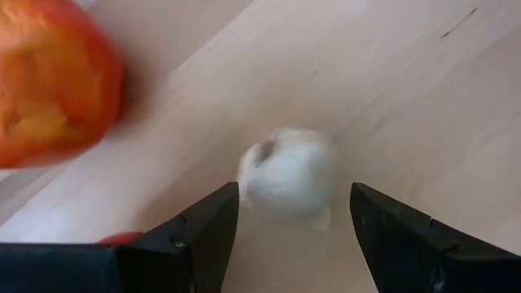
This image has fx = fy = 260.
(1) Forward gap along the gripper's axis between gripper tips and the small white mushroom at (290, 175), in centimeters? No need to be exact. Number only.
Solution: 3
